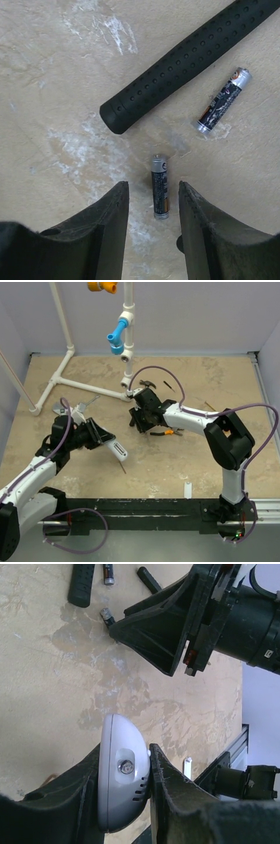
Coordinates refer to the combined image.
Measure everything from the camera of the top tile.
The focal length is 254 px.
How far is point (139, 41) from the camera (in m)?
0.147
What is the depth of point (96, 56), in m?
0.151
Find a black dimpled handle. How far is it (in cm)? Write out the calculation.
Location: (190, 55)
Edge pixels: (180, 42), (202, 71)
Apparent size = sqrt((202 - 180)^2 + (71 - 42)^2) = 36 px
True size: about 2.0 cm
Depth = focal length * true size / apparent size = 254 * 2.0 / 36 = 14.1 cm
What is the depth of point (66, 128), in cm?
16.3
